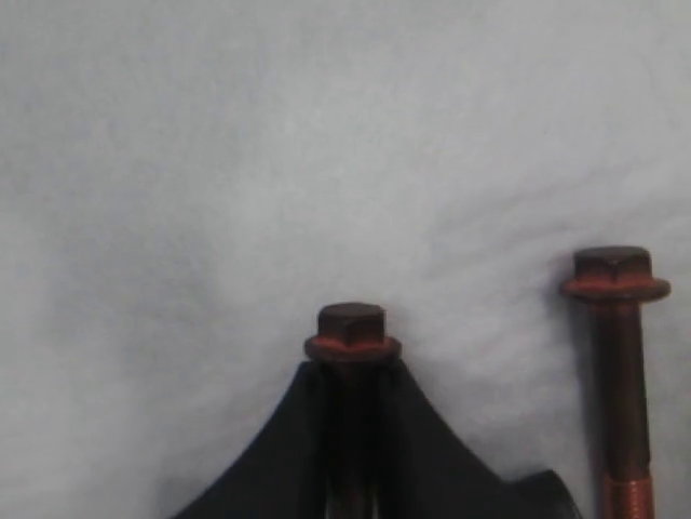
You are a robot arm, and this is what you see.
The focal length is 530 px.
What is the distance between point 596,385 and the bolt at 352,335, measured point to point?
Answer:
5.2 cm.
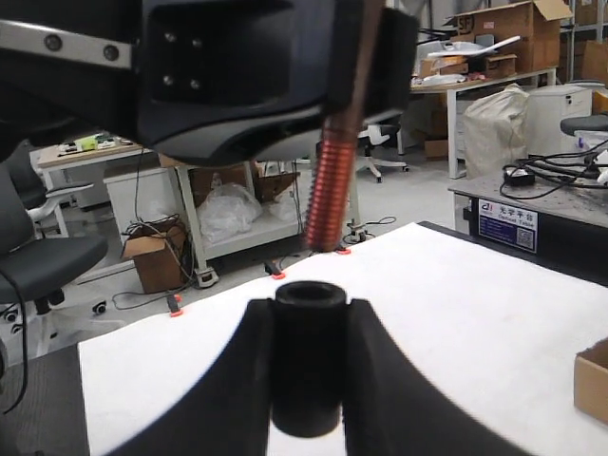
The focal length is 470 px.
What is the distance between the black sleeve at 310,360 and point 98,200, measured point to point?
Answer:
374.2 cm.
